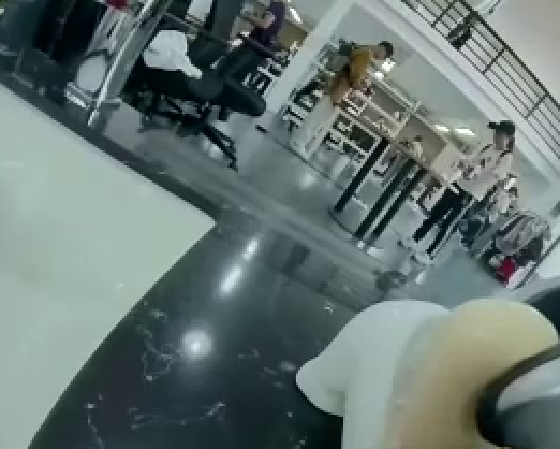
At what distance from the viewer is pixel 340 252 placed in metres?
0.386

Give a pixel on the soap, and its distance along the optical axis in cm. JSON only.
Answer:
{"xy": [440, 385], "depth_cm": 8.1}

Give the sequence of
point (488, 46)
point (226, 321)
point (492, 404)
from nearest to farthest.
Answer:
point (492, 404) < point (226, 321) < point (488, 46)

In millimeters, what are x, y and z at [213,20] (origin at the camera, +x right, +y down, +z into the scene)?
(-436, -1118, 1854)

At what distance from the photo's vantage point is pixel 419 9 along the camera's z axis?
5.112 metres

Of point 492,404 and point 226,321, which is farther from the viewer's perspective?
point 226,321

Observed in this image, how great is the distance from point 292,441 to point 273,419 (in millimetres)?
14

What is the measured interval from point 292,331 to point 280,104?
18.879 ft

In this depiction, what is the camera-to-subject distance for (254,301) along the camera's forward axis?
0.229 metres

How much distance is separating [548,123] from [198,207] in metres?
7.283

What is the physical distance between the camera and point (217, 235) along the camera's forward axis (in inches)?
11.42

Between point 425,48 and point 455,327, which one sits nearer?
point 455,327

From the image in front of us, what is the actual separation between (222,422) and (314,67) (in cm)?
587.2

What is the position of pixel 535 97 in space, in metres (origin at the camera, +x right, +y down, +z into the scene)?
(4.579, -2.797, 4.942)

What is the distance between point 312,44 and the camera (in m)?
5.292

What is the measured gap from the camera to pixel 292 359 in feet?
0.633

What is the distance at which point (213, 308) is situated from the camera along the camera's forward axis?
205 millimetres

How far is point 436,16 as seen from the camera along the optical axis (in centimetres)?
503.0
